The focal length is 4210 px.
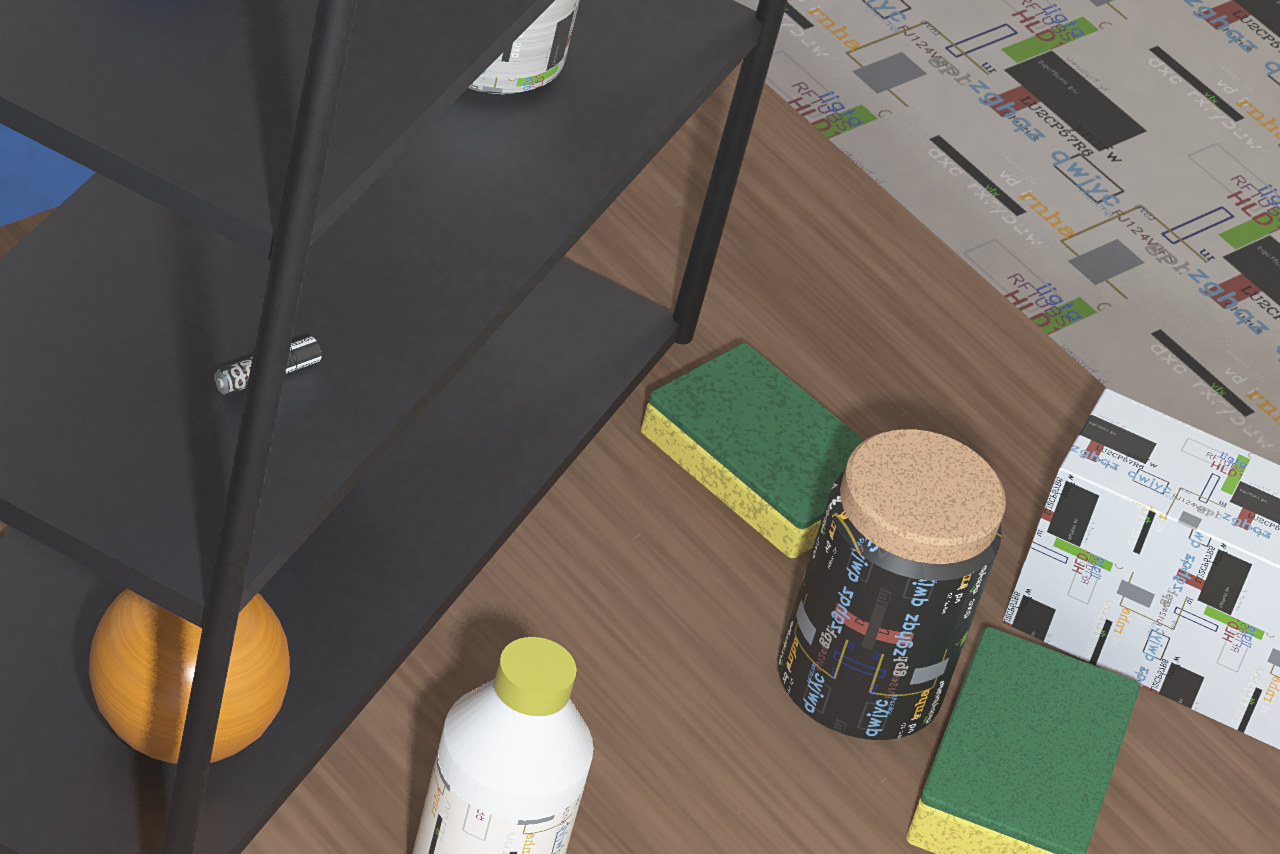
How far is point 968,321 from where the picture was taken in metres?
2.05

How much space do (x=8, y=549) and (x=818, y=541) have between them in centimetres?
34.6

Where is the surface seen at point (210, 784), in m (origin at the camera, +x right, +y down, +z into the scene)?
(-0.176, 0.147, 1.727)

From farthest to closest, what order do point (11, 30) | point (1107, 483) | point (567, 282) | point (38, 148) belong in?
1. point (38, 148)
2. point (567, 282)
3. point (1107, 483)
4. point (11, 30)

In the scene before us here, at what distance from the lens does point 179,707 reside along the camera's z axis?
1683 millimetres

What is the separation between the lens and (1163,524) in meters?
1.83

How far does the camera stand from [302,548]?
1.84m

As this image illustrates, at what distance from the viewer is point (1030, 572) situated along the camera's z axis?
6.170 feet

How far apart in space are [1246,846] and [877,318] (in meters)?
0.35

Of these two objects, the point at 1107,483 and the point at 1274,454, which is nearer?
the point at 1107,483

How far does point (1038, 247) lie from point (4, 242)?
159.3 centimetres

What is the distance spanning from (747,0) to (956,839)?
6.180 ft

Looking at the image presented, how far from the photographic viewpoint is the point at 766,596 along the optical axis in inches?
74.32

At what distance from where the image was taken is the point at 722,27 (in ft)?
6.11

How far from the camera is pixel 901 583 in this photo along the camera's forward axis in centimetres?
176.3

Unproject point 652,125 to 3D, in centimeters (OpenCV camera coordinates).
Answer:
(0.5, -12.9, 180.2)

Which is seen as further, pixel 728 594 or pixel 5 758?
pixel 728 594

